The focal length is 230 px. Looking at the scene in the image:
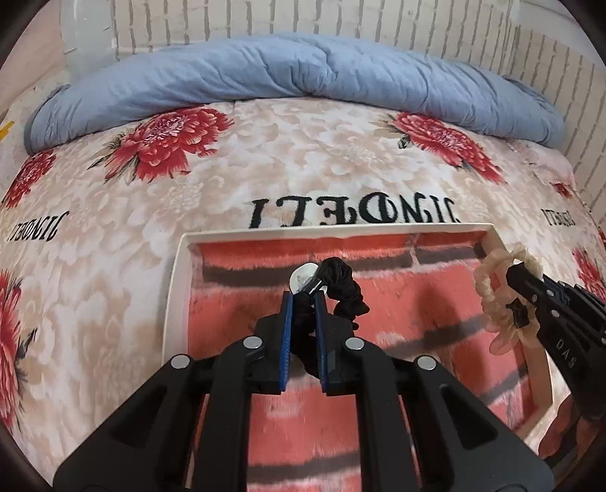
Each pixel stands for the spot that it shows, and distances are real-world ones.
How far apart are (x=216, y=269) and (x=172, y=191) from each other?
0.14 m

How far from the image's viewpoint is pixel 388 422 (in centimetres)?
4.1

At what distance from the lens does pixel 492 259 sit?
0.460 feet

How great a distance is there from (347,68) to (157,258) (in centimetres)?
51.3

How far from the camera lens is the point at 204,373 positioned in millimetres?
62

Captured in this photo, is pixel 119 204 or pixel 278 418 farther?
pixel 119 204

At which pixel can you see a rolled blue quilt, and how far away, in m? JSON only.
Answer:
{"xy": [295, 76], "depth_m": 0.410}

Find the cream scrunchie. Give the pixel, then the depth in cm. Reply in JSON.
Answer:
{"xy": [492, 291], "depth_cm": 13.0}

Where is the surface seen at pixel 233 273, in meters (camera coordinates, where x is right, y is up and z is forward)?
(-0.057, -0.027, 0.187)

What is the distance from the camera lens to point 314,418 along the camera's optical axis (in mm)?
125

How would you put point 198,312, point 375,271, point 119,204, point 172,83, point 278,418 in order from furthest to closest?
point 172,83 → point 119,204 → point 375,271 → point 198,312 → point 278,418

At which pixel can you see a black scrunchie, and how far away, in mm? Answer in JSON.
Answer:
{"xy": [343, 288], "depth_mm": 123}

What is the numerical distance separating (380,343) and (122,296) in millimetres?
225

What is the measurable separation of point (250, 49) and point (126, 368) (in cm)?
57.8

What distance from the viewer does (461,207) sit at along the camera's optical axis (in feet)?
0.89

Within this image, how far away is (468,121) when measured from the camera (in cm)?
46.6

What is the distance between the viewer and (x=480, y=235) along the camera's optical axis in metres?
0.22

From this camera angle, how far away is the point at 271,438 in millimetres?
114

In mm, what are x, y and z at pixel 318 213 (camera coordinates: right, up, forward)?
(16, 28, 243)

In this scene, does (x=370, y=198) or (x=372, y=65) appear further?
(x=372, y=65)

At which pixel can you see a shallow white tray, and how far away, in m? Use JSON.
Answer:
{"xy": [180, 273], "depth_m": 0.157}
